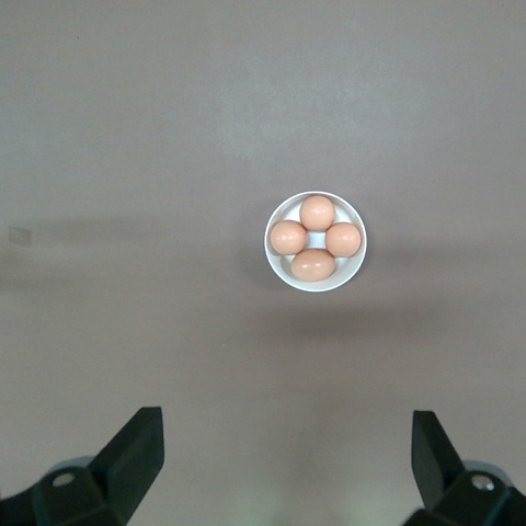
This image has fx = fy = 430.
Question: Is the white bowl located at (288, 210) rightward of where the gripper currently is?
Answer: no

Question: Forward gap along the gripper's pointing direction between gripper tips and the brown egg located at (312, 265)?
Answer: 34.6cm

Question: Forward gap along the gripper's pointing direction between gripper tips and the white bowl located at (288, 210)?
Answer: 36.9cm

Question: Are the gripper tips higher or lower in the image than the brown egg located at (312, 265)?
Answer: lower

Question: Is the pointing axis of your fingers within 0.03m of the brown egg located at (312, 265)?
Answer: yes

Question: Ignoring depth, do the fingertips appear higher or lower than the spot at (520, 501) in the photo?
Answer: higher

